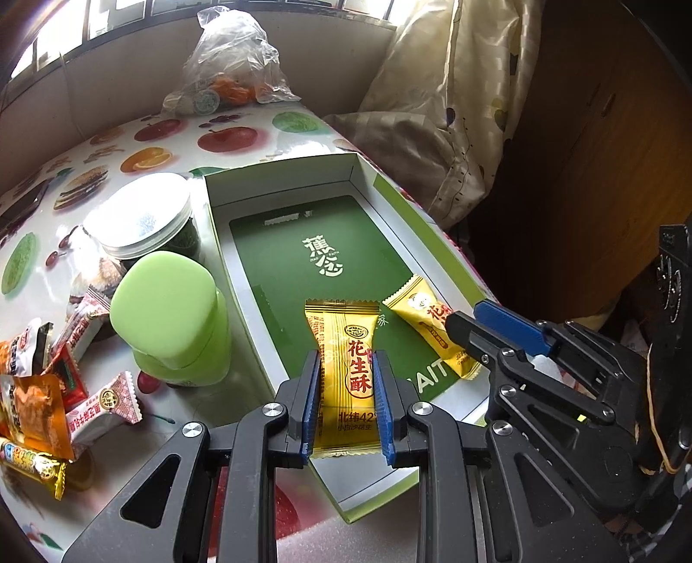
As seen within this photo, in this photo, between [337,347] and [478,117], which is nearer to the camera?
[337,347]

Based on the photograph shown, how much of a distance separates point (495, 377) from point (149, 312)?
152mm

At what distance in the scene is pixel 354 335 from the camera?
121mm

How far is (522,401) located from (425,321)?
0.09 meters

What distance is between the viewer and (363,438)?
95mm

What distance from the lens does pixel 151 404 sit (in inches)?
4.64

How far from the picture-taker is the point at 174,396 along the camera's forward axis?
12.6 centimetres

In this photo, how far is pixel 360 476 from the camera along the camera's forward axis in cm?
12.3

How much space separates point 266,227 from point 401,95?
581 mm

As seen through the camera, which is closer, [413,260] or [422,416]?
[422,416]

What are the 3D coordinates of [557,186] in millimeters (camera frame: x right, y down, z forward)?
(586, -289, 513)

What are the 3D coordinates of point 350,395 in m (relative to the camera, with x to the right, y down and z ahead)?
(0.003, 0.043, 0.104)

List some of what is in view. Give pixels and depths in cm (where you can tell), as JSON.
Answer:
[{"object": "bench", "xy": [108, 454]}, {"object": "yellow packet", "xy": [346, 381], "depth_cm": 10.7}, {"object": "green box", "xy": [277, 190], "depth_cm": 22.6}]

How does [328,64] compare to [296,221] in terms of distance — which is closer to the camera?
[296,221]

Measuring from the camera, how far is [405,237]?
0.22 meters

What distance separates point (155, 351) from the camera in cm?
8.3

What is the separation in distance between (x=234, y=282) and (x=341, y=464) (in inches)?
5.29

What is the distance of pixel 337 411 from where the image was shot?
0.10 meters
